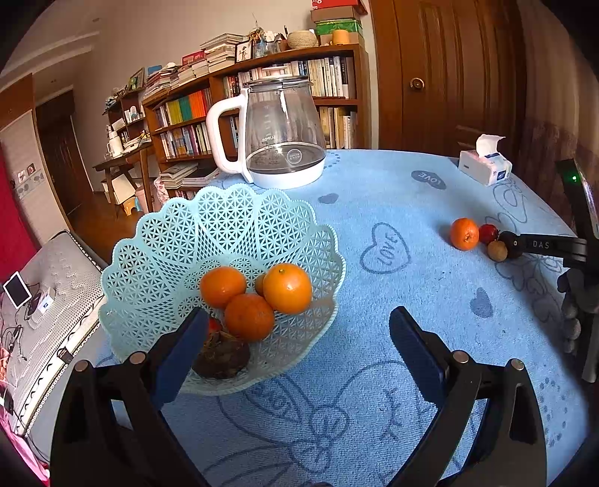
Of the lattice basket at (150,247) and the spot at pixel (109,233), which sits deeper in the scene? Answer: The spot at pixel (109,233)
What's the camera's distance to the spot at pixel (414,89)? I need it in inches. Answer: 33.1in
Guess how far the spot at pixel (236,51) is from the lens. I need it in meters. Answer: 0.876m
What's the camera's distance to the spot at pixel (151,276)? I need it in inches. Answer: 8.0in
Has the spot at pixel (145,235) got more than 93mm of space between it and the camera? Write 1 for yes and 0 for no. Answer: 1
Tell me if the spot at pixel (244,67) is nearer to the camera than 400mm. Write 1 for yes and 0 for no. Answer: 0
